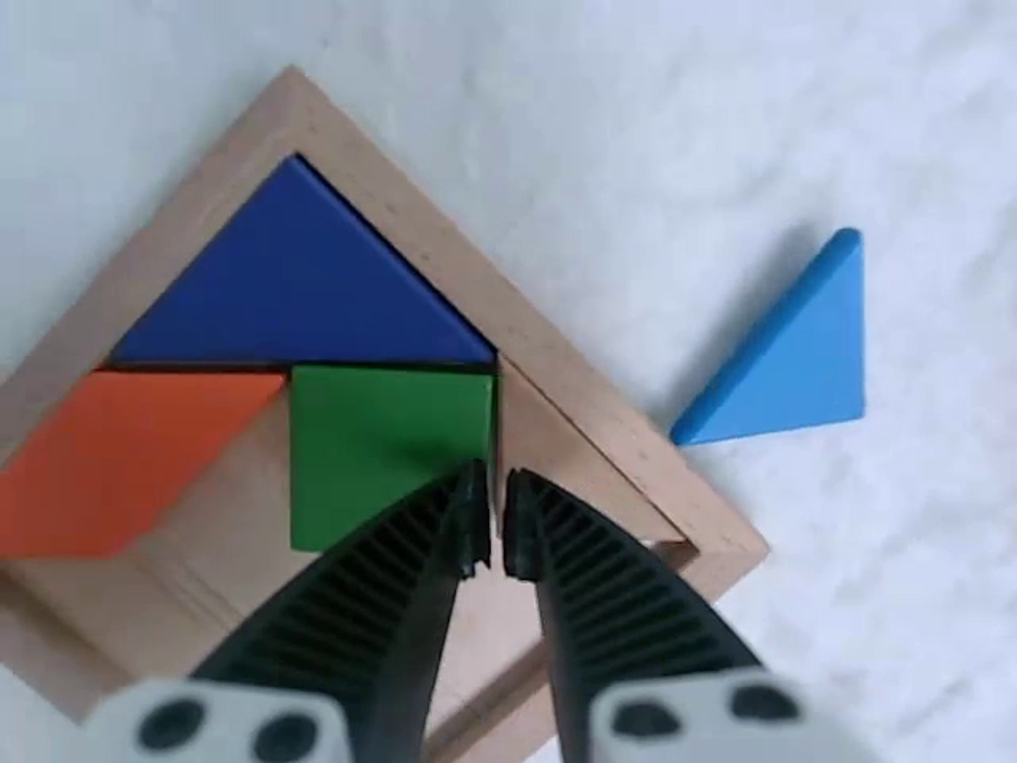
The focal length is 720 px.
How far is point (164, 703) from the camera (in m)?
0.074
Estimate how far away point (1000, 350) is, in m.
0.144
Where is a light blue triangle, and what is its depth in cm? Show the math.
Position in the image: (795, 358)
Opposite edges: (753, 324), (859, 418)
Apparent size = √((859 - 753)² + (418 - 324)²) = 142 px
Real size ≈ 2.6 cm
Distance = focal length · real size / apparent size = 720 · 2.6 / 142 = 13.2 cm
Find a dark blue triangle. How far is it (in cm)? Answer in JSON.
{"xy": [304, 278], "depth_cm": 12.4}
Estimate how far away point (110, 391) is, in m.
0.128
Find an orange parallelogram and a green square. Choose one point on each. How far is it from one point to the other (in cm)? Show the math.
Orange parallelogram: pixel (119, 453), depth ≈ 13.1 cm
Green square: pixel (390, 447), depth ≈ 13.0 cm
Gap across the image ≈ 4.9 cm
Depth gap = 13.1 - 13.0 = 0.1 cm
Total distance = √(gap across the image² + depth gap²) = √(4.9² + 0.1²) = 4.9 cm
